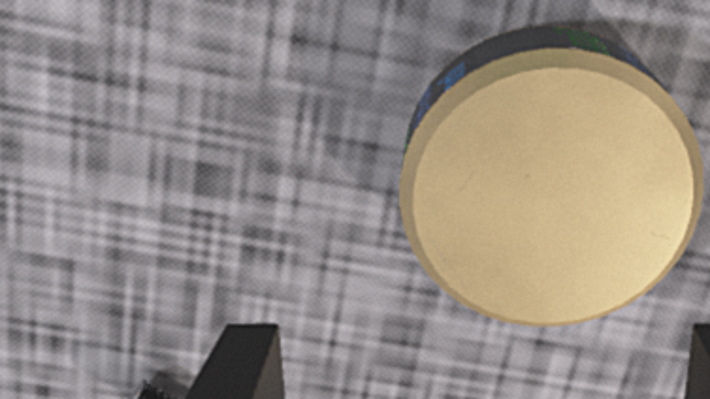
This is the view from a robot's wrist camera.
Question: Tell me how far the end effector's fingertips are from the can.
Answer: 106 mm.

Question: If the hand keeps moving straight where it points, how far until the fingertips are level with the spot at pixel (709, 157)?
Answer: 139 mm.

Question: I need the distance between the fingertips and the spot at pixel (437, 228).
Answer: 107 mm.

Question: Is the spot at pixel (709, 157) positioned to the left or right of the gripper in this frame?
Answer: Right.

